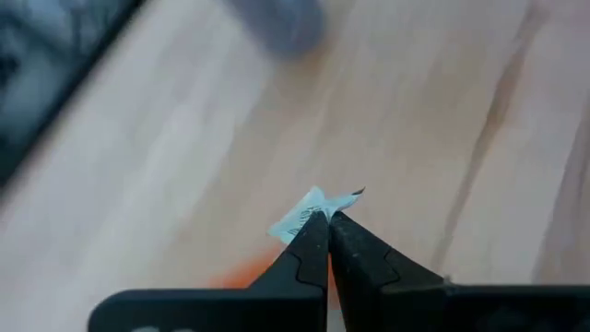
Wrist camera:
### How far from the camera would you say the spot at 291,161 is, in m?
about 0.246 m

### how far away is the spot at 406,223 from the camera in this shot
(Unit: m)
about 0.194 m

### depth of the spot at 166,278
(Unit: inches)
about 9.7 in

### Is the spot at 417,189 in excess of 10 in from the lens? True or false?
false

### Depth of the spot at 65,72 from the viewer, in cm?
about 41.6 cm

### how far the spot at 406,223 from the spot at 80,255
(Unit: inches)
about 12.2 in

